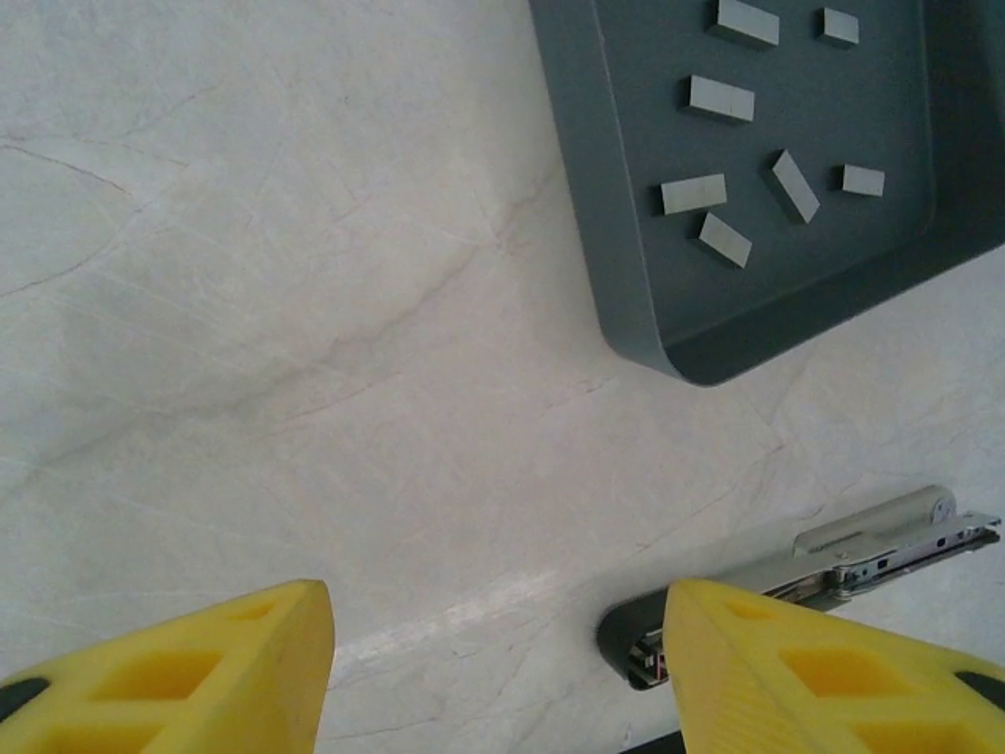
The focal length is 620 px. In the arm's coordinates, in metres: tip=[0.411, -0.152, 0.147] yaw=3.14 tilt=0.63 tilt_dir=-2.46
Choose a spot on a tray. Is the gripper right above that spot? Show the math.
Tray: at (628, 236)
Going straight down, the gripper lands at: (307, 464)
Gap right in the picture ~ 0.099 m
Gap up in the picture ~ 0.074 m
Picture right, in the arm's axes = (cos(yaw), sin(yaw)) = (cos(3.14), sin(3.14)) = (-1.000, 0.002)
Picture up, in the arm's axes = (-sin(yaw), cos(yaw)) = (-0.002, -1.000)
Move = gap right * picture right + gap up * picture up = 0.099 * (-1.000, 0.002) + 0.074 * (-0.002, -1.000) = (-0.099, -0.074) m
Target = tip + move = (0.411, -0.152) + (-0.099, -0.074) = (0.312, -0.226) m
Distance to move = sqrt((-0.099)**2 + (-0.074)**2) = 0.124 m
Lined up (within 0.02 m)? 0.124 >= 0.02, so no
